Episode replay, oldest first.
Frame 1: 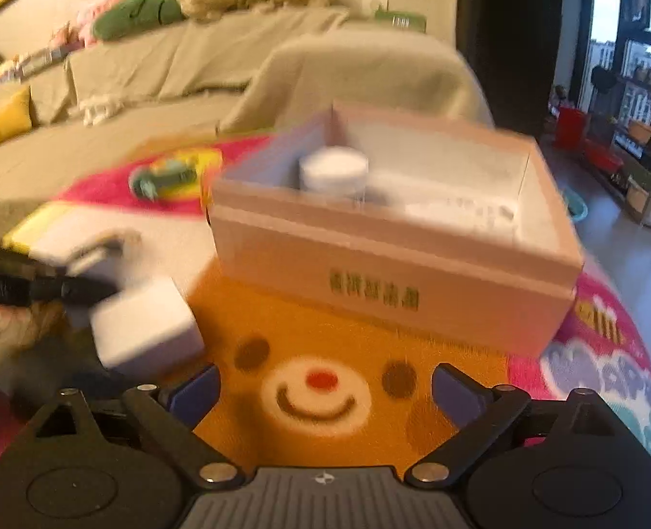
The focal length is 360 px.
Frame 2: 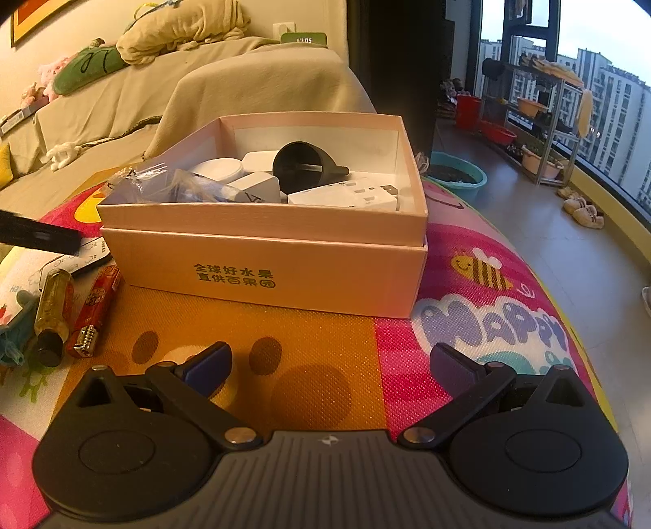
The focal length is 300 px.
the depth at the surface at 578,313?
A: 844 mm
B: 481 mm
A

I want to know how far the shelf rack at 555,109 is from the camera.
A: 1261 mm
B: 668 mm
A

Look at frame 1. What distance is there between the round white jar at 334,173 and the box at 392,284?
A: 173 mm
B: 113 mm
B

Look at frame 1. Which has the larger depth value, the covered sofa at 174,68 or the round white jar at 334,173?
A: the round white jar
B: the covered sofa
B

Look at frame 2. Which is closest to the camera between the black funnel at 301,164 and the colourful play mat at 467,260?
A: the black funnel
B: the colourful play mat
B

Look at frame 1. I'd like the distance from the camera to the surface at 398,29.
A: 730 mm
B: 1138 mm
A

